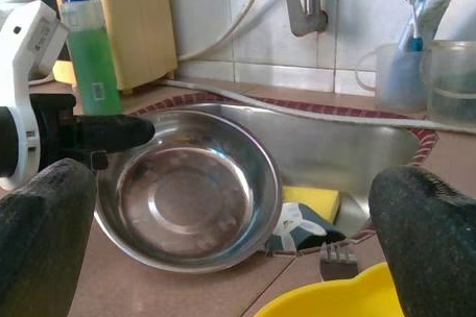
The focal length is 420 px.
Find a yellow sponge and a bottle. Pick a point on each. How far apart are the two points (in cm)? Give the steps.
Yellow sponge: at (322, 200), depth ~ 58.7 cm
Bottle: at (84, 18), depth ~ 58.3 cm
Difference across the image ~ 41.7 cm
Depth difference = 58.7 - 58.3 = 0.4 cm
Total distance = sqrt(difference across the image**2 + depth difference**2) = sqrt(41.7**2 + 0.4**2) = 41.7 cm
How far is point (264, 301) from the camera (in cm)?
26.0
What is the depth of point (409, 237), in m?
0.081
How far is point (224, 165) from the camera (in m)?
0.354
